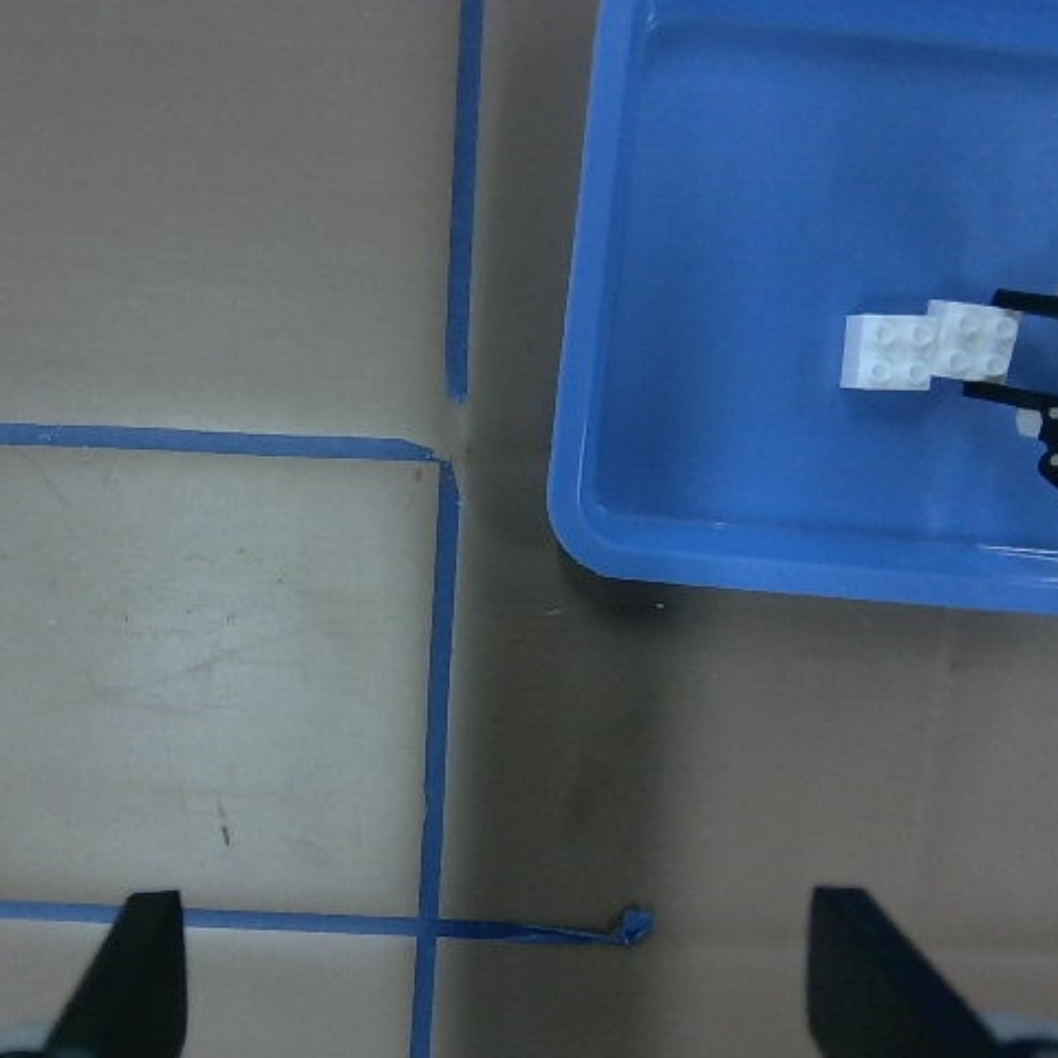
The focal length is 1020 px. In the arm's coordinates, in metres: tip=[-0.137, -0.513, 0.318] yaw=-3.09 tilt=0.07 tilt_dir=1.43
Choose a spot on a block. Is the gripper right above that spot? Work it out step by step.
Block: at (889, 351)
Going straight down, the gripper lands at: (457, 538)
Offset right in the image ≈ 0.187 m
Offset up in the image ≈ 0.084 m
Image right, in the arm's axes = (cos(yaw), sin(yaw)) = (cos(-3.09), sin(-3.09)) = (-0.999, -0.052)
Image up, in the arm's axes = (-sin(yaw), cos(yaw)) = (0.052, -0.999)
Move = offset right * image right + offset up * image up = 0.187 * (-0.999, -0.052) + 0.084 * (0.052, -0.999) = (-0.182, -0.094) m
Target = tip + move = (-0.137, -0.513) + (-0.182, -0.094) = (-0.319, -0.607) m
Length of the move = sqrt((-0.182)^2 + (-0.094)^2) = 0.205 m
Lined up (within 0.02 m)? 0.205 >= 0.02, so no
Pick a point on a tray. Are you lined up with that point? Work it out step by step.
Tray: at (801, 164)
Going straight down, the gripper lands at: (457, 538)
Offset right in the image ≈ 0.151 m
Offset up in the image ≈ 0.166 m
Image right, in the arm's axes = (cos(yaw), sin(yaw)) = (cos(-3.09), sin(-3.09)) = (-0.999, -0.052)
Image up, in the arm's axes = (-sin(yaw), cos(yaw)) = (0.052, -0.999)
Move = offset right * image right + offset up * image up = 0.151 * (-0.999, -0.052) + 0.166 * (0.052, -0.999) = (-0.142, -0.174) m
Target = tip + move = (-0.137, -0.513) + (-0.142, -0.174) = (-0.279, -0.687) m
Length of the move = sqrt((-0.142)^2 + (-0.174)^2) = 0.225 m
Lined up (within 0.02 m)? 0.225 >= 0.02, so no
